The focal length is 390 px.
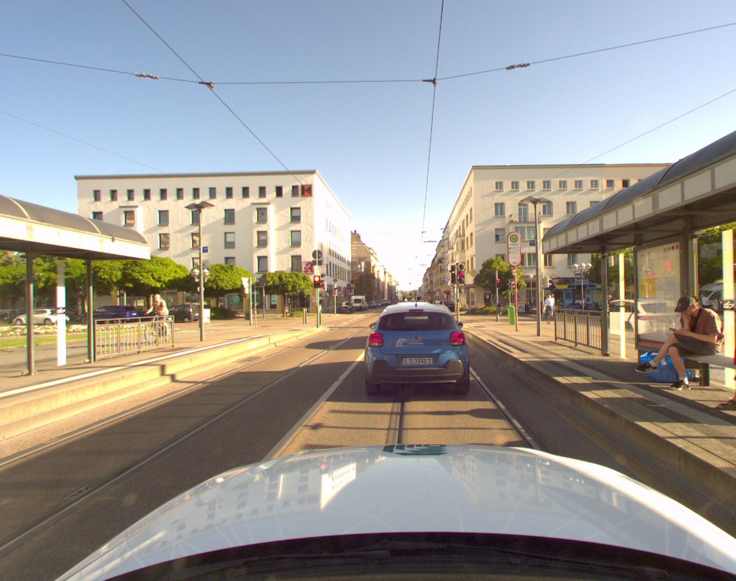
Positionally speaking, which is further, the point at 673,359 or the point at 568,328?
the point at 568,328

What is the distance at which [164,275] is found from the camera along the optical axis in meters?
40.1

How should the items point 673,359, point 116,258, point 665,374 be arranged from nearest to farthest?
point 673,359 → point 665,374 → point 116,258

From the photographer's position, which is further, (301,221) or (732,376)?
(301,221)

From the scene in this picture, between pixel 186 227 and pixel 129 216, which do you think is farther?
pixel 129 216

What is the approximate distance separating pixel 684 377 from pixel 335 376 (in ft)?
18.9

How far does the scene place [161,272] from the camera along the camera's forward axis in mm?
39880

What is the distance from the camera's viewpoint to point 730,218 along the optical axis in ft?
15.0

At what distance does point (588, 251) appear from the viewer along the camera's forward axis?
26.0ft

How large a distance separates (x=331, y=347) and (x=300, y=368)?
4170 mm

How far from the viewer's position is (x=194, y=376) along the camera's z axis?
8.60 m

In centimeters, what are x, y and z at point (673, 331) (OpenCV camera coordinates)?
(402, 53, 465)

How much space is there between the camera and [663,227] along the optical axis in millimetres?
5982

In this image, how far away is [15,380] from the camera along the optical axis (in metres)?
7.33

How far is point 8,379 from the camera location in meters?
7.48

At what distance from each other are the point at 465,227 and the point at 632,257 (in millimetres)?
50333

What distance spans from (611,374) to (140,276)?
4120 cm

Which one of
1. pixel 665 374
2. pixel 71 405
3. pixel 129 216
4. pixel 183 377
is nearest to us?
pixel 665 374

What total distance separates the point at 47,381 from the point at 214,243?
154ft

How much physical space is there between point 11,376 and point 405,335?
7.48 metres

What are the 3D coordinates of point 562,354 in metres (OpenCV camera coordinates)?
(4.21, 1.35, 7.85)

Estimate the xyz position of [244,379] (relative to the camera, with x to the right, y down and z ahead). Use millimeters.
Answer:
(-2454, 1784, 8088)

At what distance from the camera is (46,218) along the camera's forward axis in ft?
22.3
